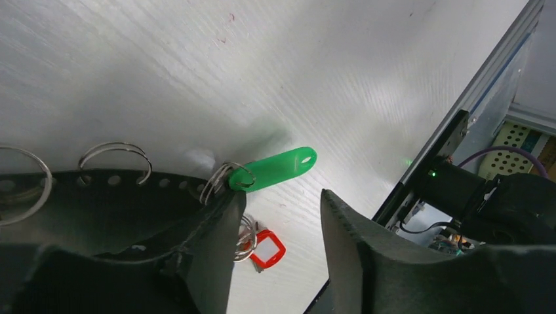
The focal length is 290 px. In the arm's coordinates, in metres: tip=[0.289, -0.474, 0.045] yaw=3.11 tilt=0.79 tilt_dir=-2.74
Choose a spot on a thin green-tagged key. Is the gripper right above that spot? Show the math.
Thin green-tagged key: at (278, 168)
Going straight down, the gripper lands at: (256, 178)
Offset right in the picture ≈ 0.000 m
Offset up in the picture ≈ 0.016 m
Picture right, in the arm's axes = (cos(yaw), sin(yaw)) = (cos(3.11), sin(3.11)) = (-1.000, 0.032)
Picture up, in the arm's axes = (-sin(yaw), cos(yaw)) = (-0.032, -1.000)
Move = offset right * picture right + offset up * picture up = 0.000 * (-1.000, 0.032) + 0.016 * (-0.032, -1.000) = (-0.001, -0.016) m
Target = tip + move = (0.289, -0.474) + (-0.001, -0.016) = (0.288, -0.490) m
Length of the move = sqrt((-0.001)^2 + (-0.016)^2) = 0.016 m
Lined up (within 0.02 m)? 0.016 < 0.02, so yes
